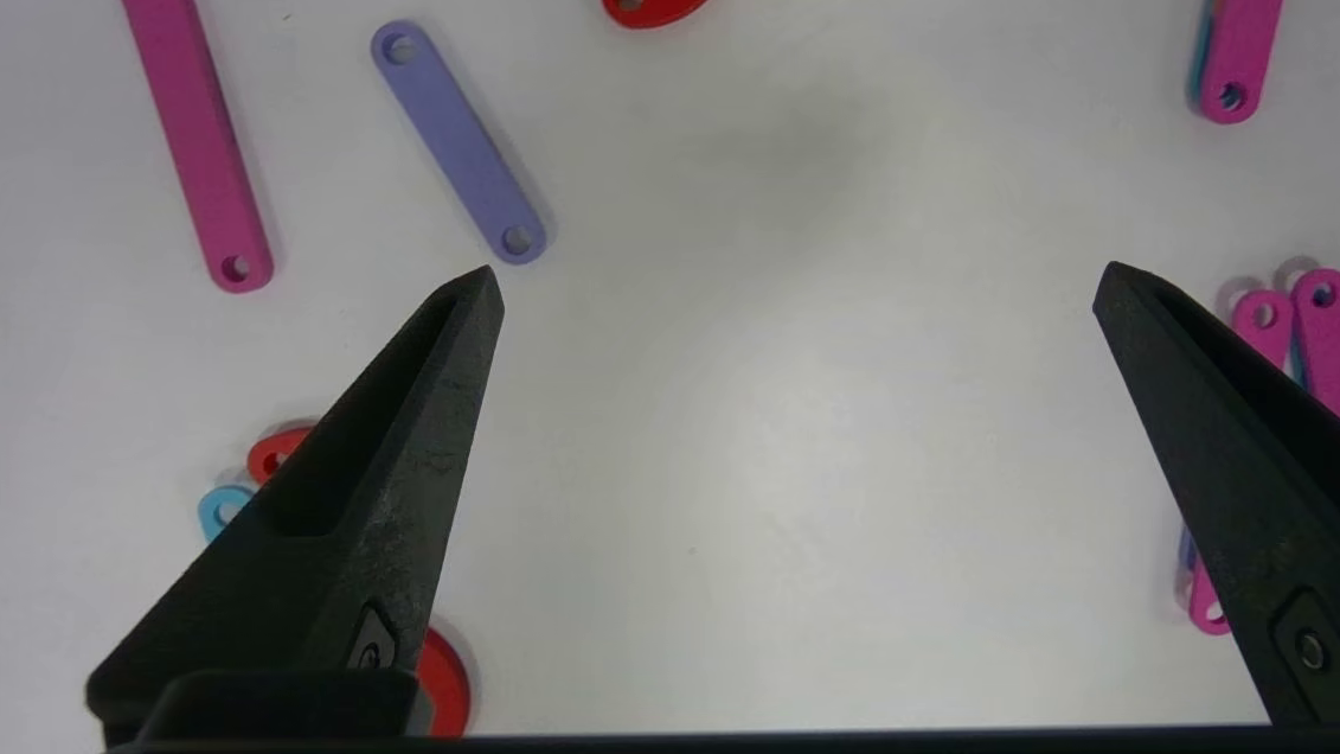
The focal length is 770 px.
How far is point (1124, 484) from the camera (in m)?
0.29
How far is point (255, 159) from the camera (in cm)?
25.6
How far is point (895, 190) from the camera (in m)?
0.27
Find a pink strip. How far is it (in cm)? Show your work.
Location: (236, 248)
Edges: (155, 101), (217, 81)
Size in pixels = sqrt((217 - 155)^2 + (101 - 81)^2) = 65 px
Actual size: about 2.1 cm
Distance from the camera = focal length * actual size / size in pixels = 770 * 2.1 / 65 = 24.9 cm
